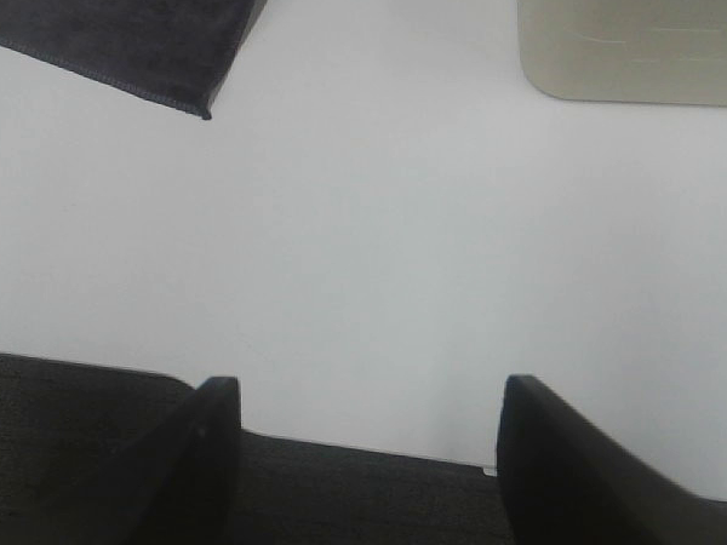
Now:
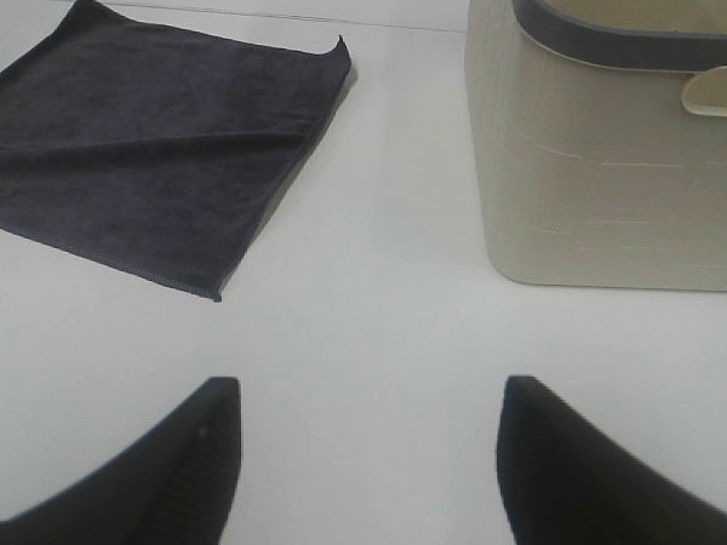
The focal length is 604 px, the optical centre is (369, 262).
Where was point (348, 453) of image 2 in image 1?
[353, 293]
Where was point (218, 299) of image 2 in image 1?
[207, 117]
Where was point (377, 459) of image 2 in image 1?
[384, 300]
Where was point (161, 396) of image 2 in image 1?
[153, 229]
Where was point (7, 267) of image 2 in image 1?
out of view
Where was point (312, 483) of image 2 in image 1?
[316, 323]
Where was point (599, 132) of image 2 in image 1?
out of view
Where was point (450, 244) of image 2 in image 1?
[476, 47]
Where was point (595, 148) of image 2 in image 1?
out of view
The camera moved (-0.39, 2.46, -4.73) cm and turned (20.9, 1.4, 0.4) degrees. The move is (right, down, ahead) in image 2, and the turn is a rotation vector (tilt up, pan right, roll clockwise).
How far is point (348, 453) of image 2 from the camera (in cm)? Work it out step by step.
Same point in image 1: (353, 293)
Lens distortion: small
Without the rotation = (353, 293) rotated by (-20.9, -1.4, -0.4) degrees = (337, 529)
Parallax in y = 529 - 453 = 76 px
Pixels from centre = 529 - 262 = 267 px
Depth = (focal length · move down - pixels from centre · move ahead) / parallax = (604 · 2.46 - 267 · (-4.73)) / 76 = (1485.84 - (-1262.91)) / 76 = 2748.75 / 76 = 36.2 cm
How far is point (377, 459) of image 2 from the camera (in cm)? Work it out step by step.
Same point in image 1: (384, 300)
Lens distortion: small
Without the rotation = (384, 300) rotated by (-20.9, -1.4, -0.4) degrees = (371, 537)
Parallax in y = 537 - 459 = 78 px
Pixels from centre = 537 - 262 = 275 px
Depth = (focal length · move down - pixels from centre · move ahead) / parallax = (604 · 2.46 - 275 · (-4.73)) / 78 = (1485.84 - (-1300.75)) / 78 = 2786.59 / 78 = 35.7 cm
